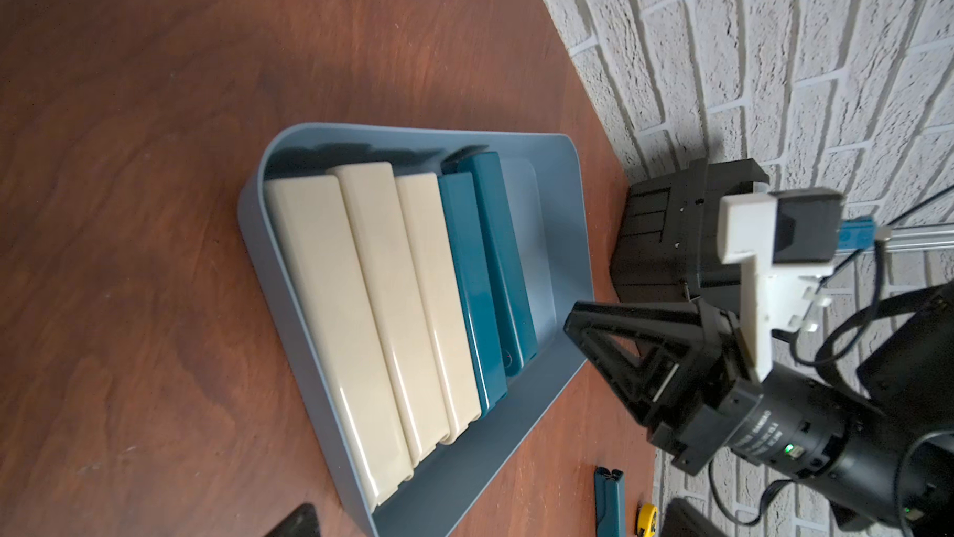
Q1. Which way should the gripper move sideways to get away from the storage box at pixel (x=410, y=524), left or right?
A1. right

Q2. Moving the teal bar at pixel (x=456, y=183) toward the storage box at pixel (x=410, y=524): up or down, as seen in the picture?
A2. down

Q3. In the photo, does the teal bar at pixel (x=456, y=183) need to be moved right or left to come in line with the stationary gripper?
A3. right

